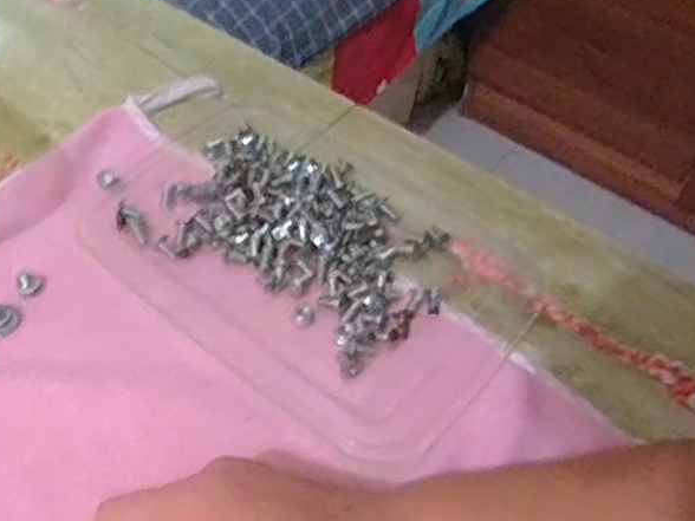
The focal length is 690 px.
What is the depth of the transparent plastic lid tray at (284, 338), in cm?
37.2
